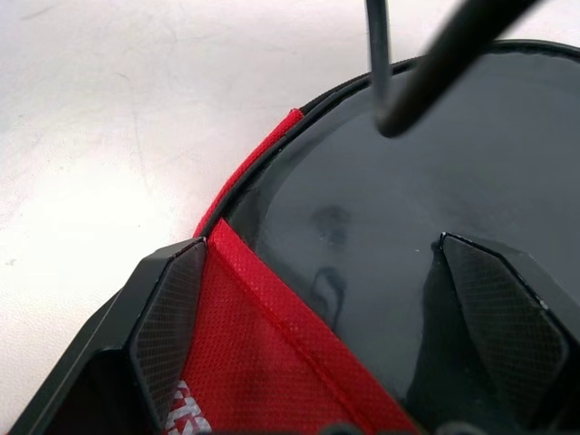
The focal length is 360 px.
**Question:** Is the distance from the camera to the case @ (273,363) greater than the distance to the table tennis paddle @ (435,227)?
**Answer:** no

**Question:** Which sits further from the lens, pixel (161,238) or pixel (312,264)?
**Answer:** pixel (161,238)

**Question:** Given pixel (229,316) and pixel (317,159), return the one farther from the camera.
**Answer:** pixel (317,159)

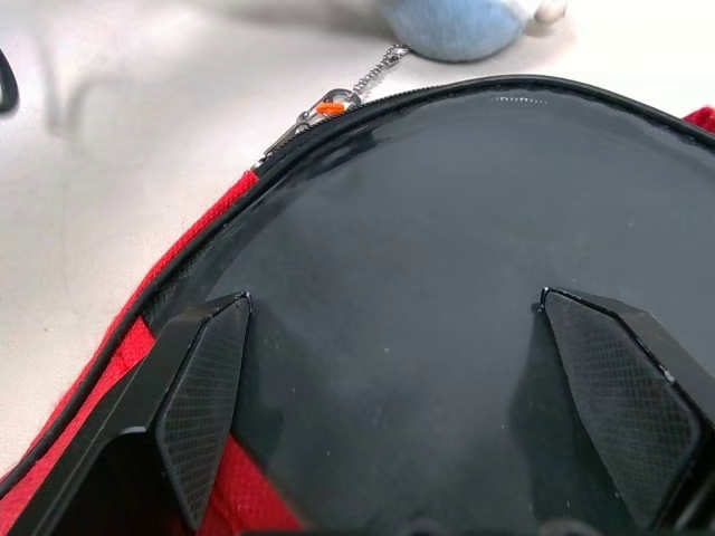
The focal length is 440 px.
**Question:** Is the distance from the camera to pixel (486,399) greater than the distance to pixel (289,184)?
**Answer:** no

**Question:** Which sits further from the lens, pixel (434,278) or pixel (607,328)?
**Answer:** pixel (434,278)

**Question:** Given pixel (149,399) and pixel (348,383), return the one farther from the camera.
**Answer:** pixel (348,383)

